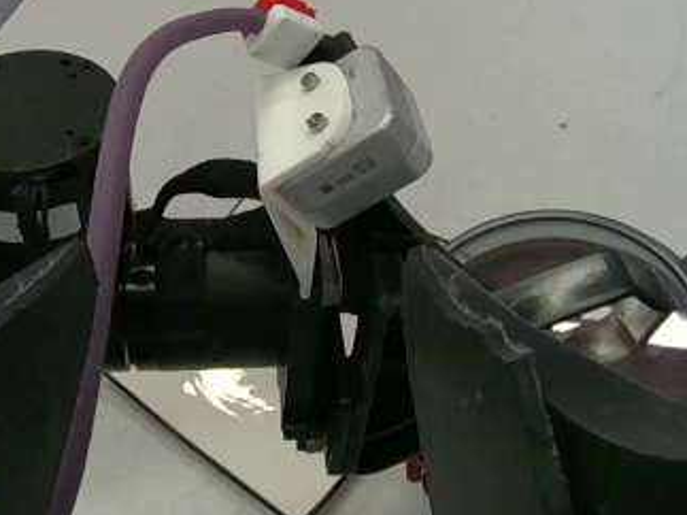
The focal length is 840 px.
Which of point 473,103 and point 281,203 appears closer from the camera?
point 281,203

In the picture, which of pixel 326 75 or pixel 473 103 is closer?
pixel 326 75

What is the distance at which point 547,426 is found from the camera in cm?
7.7

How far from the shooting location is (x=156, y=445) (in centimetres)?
58.9

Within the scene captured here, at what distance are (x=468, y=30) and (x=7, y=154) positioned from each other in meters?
0.58

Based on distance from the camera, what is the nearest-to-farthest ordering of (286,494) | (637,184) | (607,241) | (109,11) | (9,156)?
(9,156) → (607,241) → (286,494) → (637,184) → (109,11)

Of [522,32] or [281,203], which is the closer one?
[281,203]

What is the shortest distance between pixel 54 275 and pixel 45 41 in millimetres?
918

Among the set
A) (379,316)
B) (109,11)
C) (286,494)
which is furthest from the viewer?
(109,11)

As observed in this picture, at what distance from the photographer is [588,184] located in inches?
24.07

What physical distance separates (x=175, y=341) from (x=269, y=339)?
33 mm

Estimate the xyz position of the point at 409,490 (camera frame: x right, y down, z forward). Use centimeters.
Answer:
(3.9, 13.9, 52.2)

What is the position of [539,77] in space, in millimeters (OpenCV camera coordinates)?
(160, -147, 684)

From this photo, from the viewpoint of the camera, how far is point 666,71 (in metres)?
0.65

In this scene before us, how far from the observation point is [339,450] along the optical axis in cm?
31.3

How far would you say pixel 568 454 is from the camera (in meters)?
0.07

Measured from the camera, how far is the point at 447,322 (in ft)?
0.38

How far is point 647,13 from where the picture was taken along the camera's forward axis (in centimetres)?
68.9

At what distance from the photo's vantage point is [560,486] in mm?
72

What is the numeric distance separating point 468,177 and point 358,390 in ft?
1.25

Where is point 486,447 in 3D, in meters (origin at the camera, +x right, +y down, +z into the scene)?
(0.016, 0.021, 0.096)

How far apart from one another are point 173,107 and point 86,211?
1.895 feet

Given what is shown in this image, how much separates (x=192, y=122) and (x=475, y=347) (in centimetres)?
71.3
